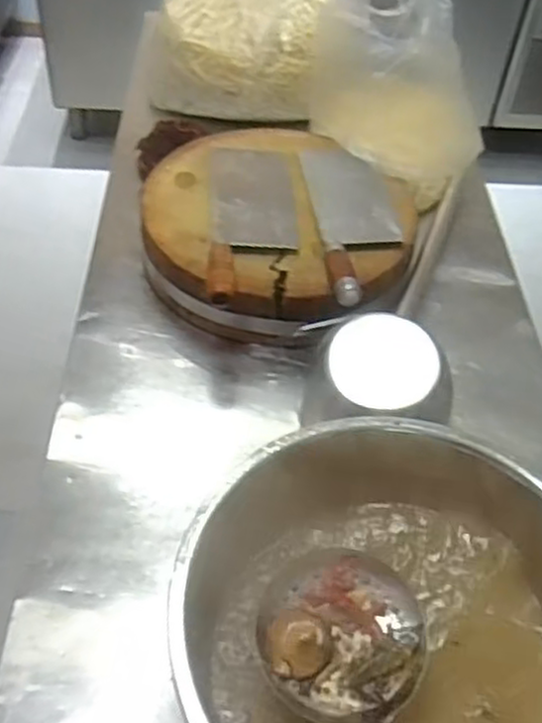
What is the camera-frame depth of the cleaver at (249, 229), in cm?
96.0
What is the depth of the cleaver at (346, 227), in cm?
96.6
